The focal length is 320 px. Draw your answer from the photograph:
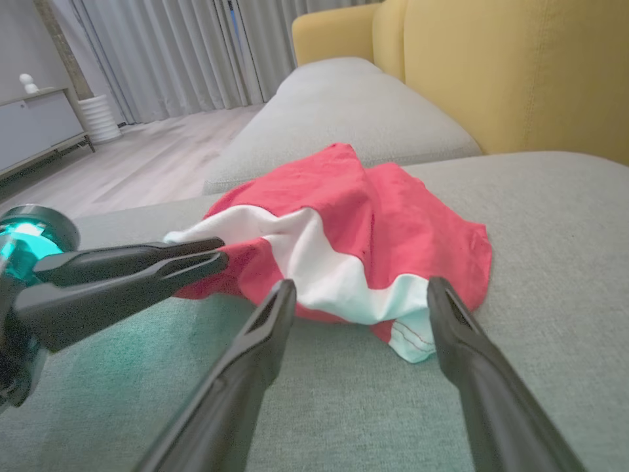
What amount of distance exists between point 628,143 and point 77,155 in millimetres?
3388

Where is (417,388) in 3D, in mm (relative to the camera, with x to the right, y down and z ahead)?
(53, 79, 156)

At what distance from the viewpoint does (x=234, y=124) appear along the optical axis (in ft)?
9.187

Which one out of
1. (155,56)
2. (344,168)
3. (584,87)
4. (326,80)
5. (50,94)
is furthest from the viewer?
(155,56)

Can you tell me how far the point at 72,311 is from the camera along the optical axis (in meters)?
0.142

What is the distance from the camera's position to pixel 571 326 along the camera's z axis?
0.164 m

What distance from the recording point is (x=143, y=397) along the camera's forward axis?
0.607ft

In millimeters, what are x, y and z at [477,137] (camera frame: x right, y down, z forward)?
(337, -204, 645)

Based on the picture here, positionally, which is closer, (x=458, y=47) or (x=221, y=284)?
(x=221, y=284)

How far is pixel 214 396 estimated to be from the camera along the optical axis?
2.62 inches

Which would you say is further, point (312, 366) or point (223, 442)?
point (312, 366)

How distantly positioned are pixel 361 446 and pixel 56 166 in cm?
324.7

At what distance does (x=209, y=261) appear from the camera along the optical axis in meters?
0.176

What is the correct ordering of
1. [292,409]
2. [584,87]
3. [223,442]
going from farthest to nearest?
[584,87] > [292,409] > [223,442]

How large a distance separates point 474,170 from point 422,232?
0.231 m

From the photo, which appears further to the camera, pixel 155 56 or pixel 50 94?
pixel 155 56

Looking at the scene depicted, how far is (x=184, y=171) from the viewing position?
192.0 centimetres

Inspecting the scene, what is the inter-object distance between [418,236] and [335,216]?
0.053 m

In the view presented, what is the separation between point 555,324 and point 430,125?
55.9cm

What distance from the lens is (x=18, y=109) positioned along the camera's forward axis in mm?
2224

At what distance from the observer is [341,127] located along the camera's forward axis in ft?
2.234

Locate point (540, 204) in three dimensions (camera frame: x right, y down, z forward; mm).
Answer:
(208, -31, 276)

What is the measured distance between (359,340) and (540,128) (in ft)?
1.713
